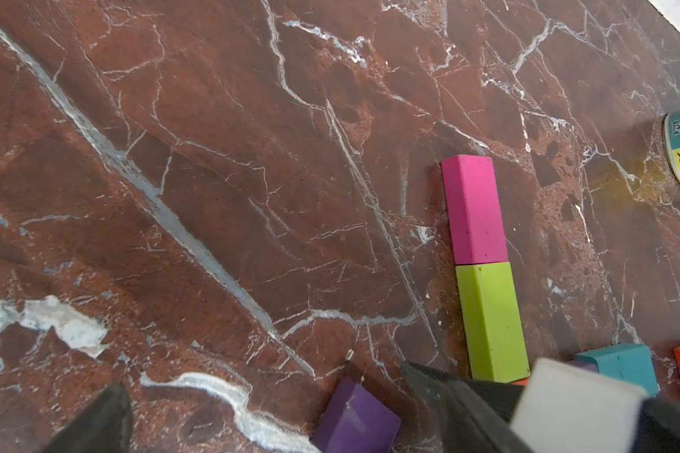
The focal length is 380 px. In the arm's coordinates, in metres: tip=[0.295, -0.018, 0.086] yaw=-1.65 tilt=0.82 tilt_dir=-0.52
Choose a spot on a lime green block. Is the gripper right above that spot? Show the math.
Lime green block: pixel (491, 320)
Where the gripper would land: (212, 359)
Offset right in the picture: about 0.150 m
Offset up in the picture: about 0.012 m
Picture right, in the arm's axes = (cos(yaw), sin(yaw)) = (cos(-1.65), sin(-1.65)) = (-0.079, -0.997)
Picture up, in the arm's axes = (-sin(yaw), cos(yaw)) = (0.997, -0.079)
Move = offset right * picture right + offset up * picture up = 0.150 * (-0.079, -0.997) + 0.012 * (0.997, -0.079) = (0.000, -0.150) m
New position = tip + move = (0.295, -0.018) + (0.000, -0.150) = (0.295, -0.168) m
Distance to move = sqrt(0.000^2 + (-0.150)^2) = 0.150 m
Lined up (within 0.02 m)? 0.150 >= 0.02, so no
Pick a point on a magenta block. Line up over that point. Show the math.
Magenta block: pixel (475, 211)
Where the gripper would land: (212, 359)
Offset right in the picture: about 0.146 m
Offset up in the picture: about 0.069 m
Picture right, in the arm's axes = (cos(yaw), sin(yaw)) = (cos(-1.65), sin(-1.65)) = (-0.079, -0.997)
Picture up, in the arm's axes = (-sin(yaw), cos(yaw)) = (0.997, -0.079)
Move = offset right * picture right + offset up * picture up = 0.146 * (-0.079, -0.997) + 0.069 * (0.997, -0.079) = (0.057, -0.151) m
New position = tip + move = (0.295, -0.018) + (0.057, -0.151) = (0.352, -0.169) m
Distance to move = sqrt(0.057^2 + (-0.151)^2) = 0.161 m
Lined up already (within 0.02 m)? 0.161 >= 0.02, so no
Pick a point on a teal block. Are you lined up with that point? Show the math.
Teal block: pixel (616, 360)
Where the gripper would land: (212, 359)
Offset right in the picture: about 0.259 m
Offset up in the picture: about -0.014 m
Picture right, in the arm's axes = (cos(yaw), sin(yaw)) = (cos(-1.65), sin(-1.65)) = (-0.079, -0.997)
Picture up, in the arm's axes = (-sin(yaw), cos(yaw)) = (0.997, -0.079)
Move = offset right * picture right + offset up * picture up = 0.259 * (-0.079, -0.997) + (-0.014) * (0.997, -0.079) = (-0.034, -0.257) m
New position = tip + move = (0.295, -0.018) + (-0.034, -0.257) = (0.261, -0.275) m
Distance to move = sqrt((-0.034)^2 + (-0.257)^2) = 0.259 m
Lined up (within 0.02 m)? 0.259 >= 0.02, so no
